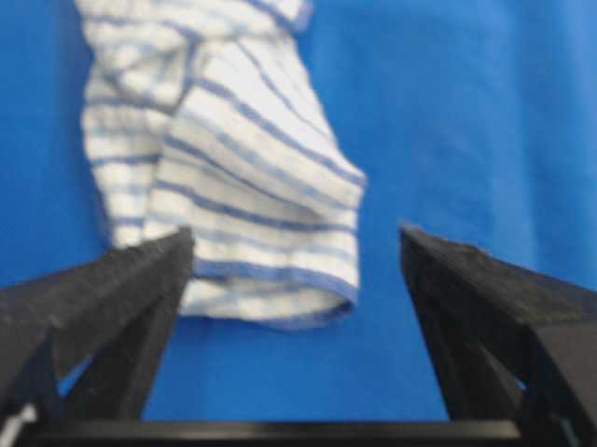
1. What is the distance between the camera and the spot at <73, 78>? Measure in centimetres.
approximately 29.7 centimetres
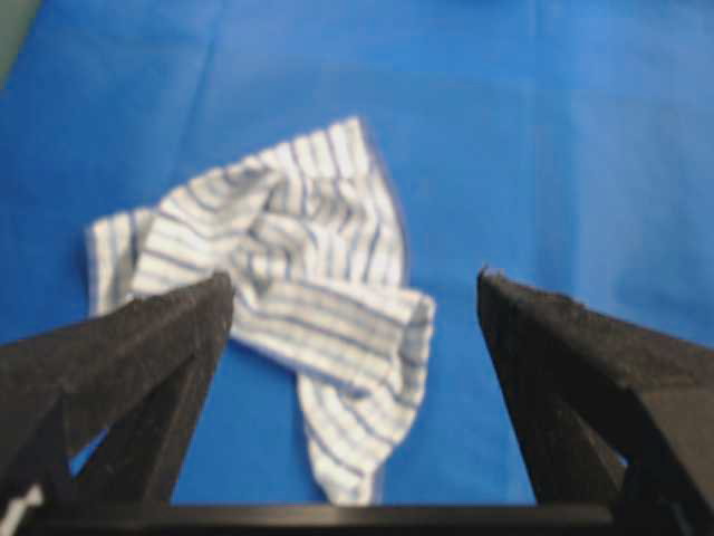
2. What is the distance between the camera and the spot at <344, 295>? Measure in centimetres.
approximately 48.2 centimetres
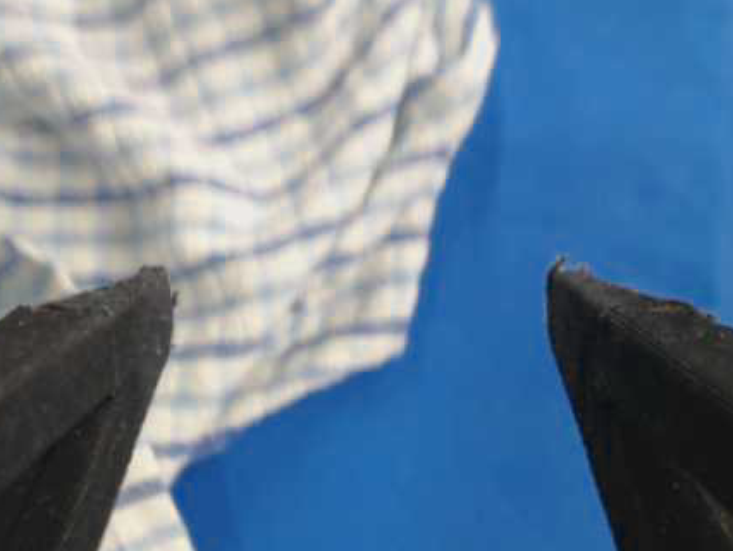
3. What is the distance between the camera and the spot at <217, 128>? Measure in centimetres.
approximately 33.4 centimetres
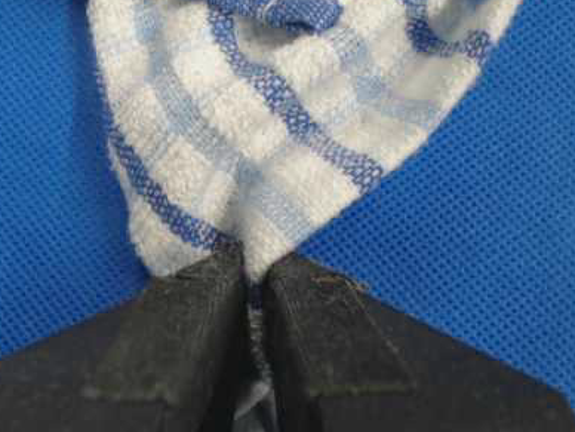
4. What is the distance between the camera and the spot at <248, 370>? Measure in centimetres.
approximately 14.8 centimetres
